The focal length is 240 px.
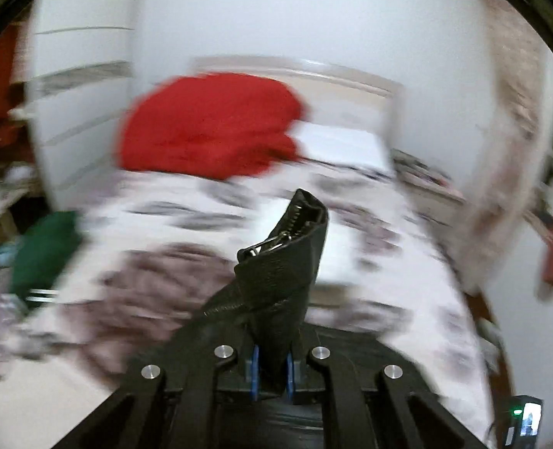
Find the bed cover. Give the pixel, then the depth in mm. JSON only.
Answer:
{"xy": [384, 290], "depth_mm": 548}

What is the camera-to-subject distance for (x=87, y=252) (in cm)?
50.3

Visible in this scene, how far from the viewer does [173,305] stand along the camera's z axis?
0.43m

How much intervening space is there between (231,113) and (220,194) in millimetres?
515

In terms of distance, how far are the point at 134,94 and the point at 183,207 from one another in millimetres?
1529

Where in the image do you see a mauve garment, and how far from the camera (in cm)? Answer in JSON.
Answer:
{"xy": [160, 287], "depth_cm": 46.1}

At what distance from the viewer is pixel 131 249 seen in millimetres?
541

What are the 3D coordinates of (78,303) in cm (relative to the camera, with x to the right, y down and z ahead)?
(-45.3, 16.8, 37.3)

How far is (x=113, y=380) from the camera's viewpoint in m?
0.27

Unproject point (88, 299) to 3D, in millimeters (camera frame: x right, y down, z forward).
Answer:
(-428, 158, 391)

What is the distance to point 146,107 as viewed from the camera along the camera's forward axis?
1.06 m

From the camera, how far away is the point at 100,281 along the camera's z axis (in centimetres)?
43.7

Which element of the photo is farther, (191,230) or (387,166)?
(387,166)

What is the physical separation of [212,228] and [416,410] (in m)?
0.66

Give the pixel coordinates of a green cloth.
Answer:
(44, 252)

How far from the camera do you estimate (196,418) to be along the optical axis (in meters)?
0.04

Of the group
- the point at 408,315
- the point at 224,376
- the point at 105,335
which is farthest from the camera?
the point at 408,315

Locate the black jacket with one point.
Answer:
(287,252)

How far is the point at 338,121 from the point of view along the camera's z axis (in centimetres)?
143.1

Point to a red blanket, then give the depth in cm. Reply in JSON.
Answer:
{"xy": [210, 125], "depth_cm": 101.7}

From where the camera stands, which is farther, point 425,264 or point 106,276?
point 425,264

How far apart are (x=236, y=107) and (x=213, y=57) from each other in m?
0.71
